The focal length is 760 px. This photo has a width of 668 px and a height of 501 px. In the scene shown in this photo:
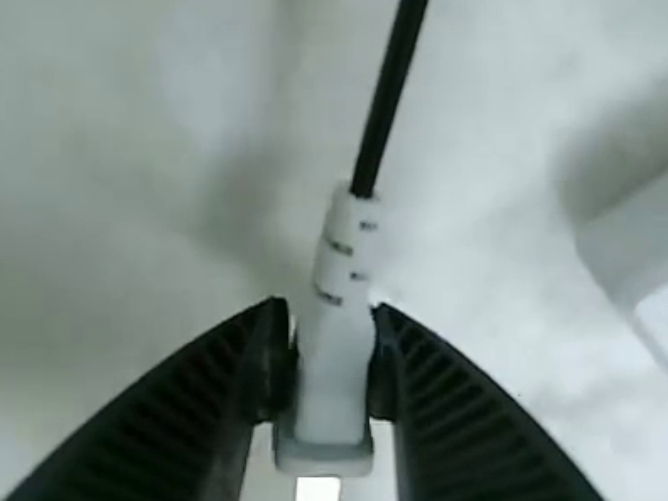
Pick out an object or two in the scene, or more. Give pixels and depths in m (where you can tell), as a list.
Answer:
- cord (404, 17)
- plug (329, 393): 0.117 m

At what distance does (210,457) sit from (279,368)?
2.5cm

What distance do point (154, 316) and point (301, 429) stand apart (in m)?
0.038

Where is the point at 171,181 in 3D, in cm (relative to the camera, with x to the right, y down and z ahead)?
(-2.7, -1.1, 12.5)

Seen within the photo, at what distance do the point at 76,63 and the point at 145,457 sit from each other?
0.060m

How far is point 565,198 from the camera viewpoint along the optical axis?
0.410 ft

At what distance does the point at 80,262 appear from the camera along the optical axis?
133 mm

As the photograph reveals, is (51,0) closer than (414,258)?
Yes

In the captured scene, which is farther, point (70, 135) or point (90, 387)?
point (90, 387)

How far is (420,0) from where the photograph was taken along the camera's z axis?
94 millimetres

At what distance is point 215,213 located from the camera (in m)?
0.128

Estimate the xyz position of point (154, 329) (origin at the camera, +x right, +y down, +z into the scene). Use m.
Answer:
(-0.033, 0.015, 0.141)

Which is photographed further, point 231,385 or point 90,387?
point 90,387

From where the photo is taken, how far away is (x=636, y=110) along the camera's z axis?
0.384ft

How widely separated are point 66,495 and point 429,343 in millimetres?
54

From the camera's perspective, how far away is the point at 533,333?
5.47 inches

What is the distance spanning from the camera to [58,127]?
12.1 centimetres

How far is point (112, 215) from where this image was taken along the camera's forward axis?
5.05 inches
